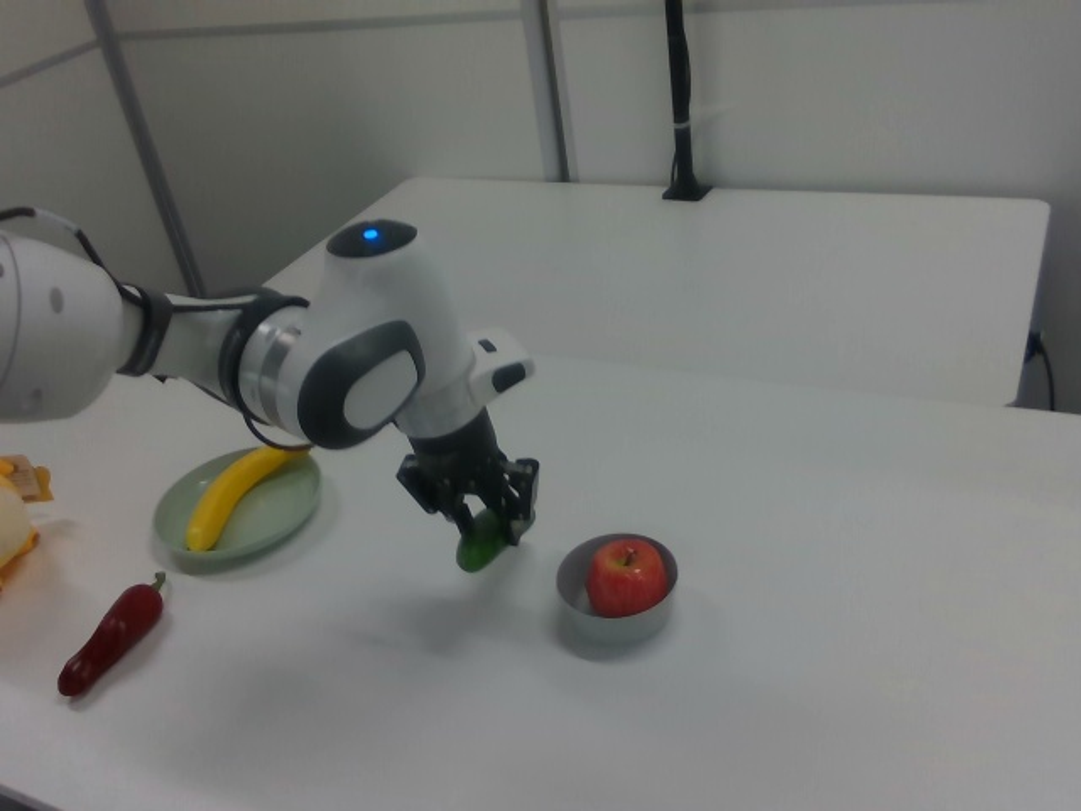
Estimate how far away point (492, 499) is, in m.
0.942
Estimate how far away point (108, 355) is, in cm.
59.8
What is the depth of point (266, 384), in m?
0.755
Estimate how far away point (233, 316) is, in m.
0.794
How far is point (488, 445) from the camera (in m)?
0.907
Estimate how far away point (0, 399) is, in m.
0.559
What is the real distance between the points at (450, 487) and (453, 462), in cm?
5.8
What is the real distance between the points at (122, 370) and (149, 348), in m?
0.024
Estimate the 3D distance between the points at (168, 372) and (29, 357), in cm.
21.6
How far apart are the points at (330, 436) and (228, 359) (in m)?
0.105
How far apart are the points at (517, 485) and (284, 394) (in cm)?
25.9
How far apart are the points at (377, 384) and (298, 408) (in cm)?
6.0
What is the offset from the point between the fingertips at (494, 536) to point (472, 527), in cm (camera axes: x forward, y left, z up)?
0.5, 2.2, 0.8
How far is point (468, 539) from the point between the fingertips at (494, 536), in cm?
2.5
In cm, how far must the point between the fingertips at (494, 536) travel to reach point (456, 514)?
4.9
